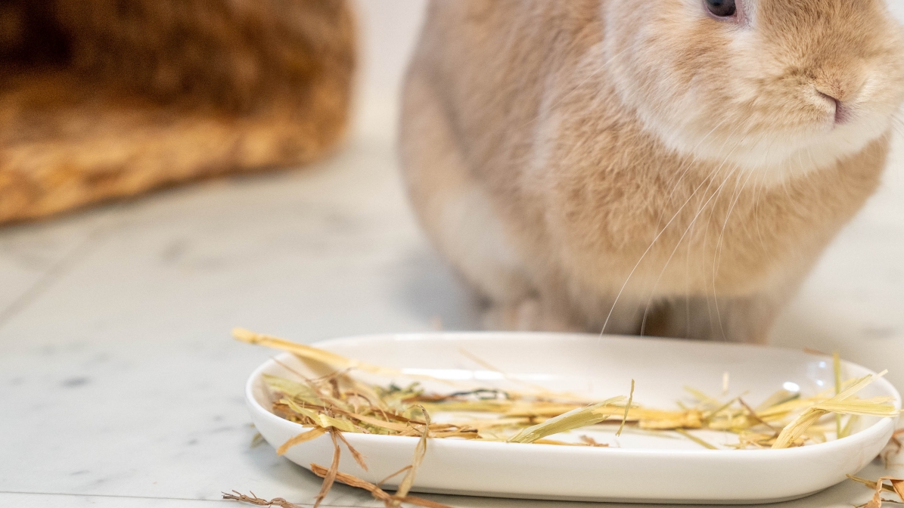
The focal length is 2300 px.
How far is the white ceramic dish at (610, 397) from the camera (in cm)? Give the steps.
Opposite edges: (252, 414), (895, 422)
Real size: about 19.4 cm
Apparent size = sqrt((895 - 252)^2 + (422 - 414)^2) = 643 px
Depth = focal length * real size / apparent size = 2300 * 19.4 / 643 = 69.4 cm
